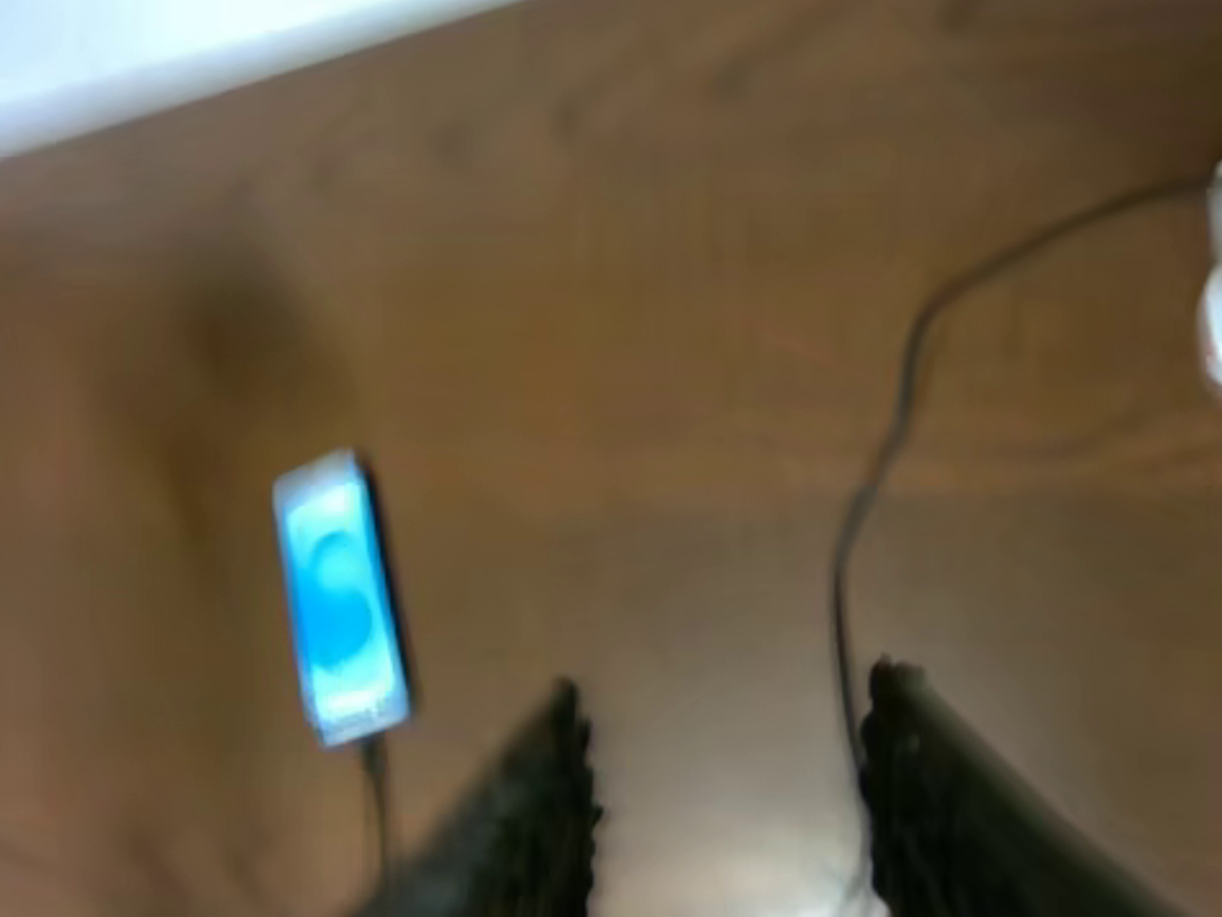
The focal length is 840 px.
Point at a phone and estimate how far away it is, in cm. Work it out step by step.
Location: (345, 633)
Edge pixels: (314, 464), (363, 737)
Apparent span = √((363 - 314)² + (737 - 464)²) = 277 px
True span ≈ 18.2 cm
Distance from the camera = focal length · true span / apparent span = 840 · 18.2 / 277 = 55.2 cm
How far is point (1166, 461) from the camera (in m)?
0.372
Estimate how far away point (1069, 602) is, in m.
0.377
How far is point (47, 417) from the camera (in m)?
0.679
